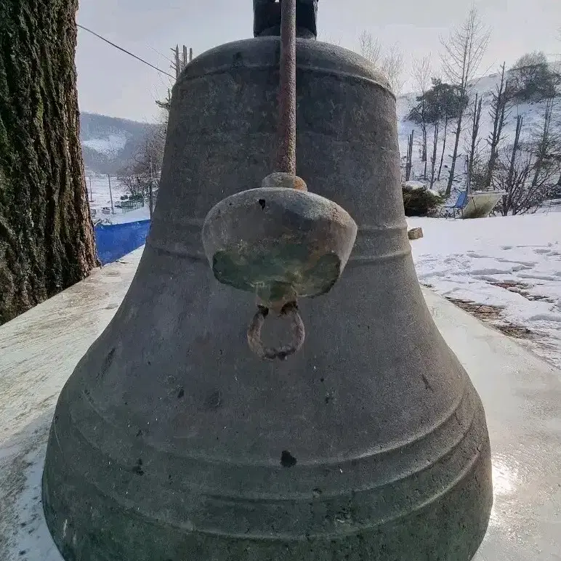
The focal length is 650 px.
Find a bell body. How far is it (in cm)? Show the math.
Location: (246, 415)
Edge pixels: (253, 560), (301, 41)
Apparent span = sqrt((301 - 253)^2 + (560 - 41)^2) = 521 px
Actual span: about 80.0 cm
Distance from the camera = focal length * actual span / apparent span = 650 * 80.0 / 521 = 99.8 cm
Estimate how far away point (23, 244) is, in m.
1.20
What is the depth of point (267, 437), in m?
0.98
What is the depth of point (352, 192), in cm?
99.8
